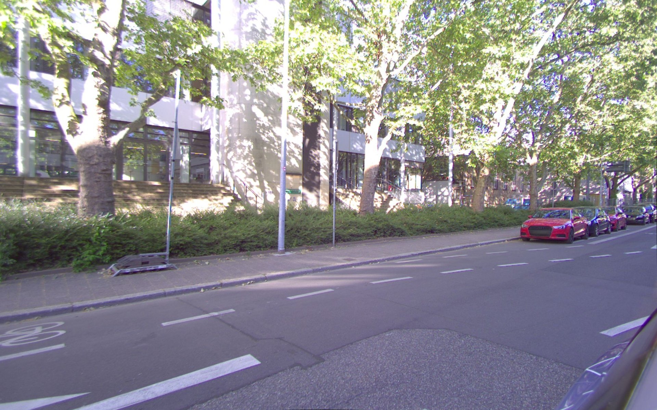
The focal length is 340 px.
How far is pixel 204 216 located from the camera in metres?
9.40

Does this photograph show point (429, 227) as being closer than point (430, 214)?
Yes

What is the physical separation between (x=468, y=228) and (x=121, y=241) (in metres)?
14.6

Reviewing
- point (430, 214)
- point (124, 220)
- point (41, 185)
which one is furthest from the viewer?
point (430, 214)

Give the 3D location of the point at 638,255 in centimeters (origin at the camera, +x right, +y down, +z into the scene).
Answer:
(920, 152, 993)

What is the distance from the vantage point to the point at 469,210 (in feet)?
61.3

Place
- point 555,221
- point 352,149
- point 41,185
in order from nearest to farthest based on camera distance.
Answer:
point 41,185
point 555,221
point 352,149

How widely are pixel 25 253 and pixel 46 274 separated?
55cm

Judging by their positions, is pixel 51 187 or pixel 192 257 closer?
pixel 192 257

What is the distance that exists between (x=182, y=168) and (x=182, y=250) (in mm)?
14618

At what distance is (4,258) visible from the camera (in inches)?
230

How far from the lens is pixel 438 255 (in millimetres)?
9979

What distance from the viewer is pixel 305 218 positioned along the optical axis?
1115cm

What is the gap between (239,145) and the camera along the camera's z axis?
1786cm

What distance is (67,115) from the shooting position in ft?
24.3

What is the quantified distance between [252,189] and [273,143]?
8.98 feet

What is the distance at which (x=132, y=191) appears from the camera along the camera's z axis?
14.1 m

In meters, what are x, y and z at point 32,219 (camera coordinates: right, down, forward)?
(-5.51, 0.34, 6.42)

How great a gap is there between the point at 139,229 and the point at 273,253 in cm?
329

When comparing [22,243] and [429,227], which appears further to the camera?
[429,227]

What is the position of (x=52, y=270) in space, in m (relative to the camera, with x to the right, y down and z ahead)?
(-5.04, 1.25, 6.31)

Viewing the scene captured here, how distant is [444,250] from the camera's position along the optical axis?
11.3m

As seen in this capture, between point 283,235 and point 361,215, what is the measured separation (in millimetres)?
4175
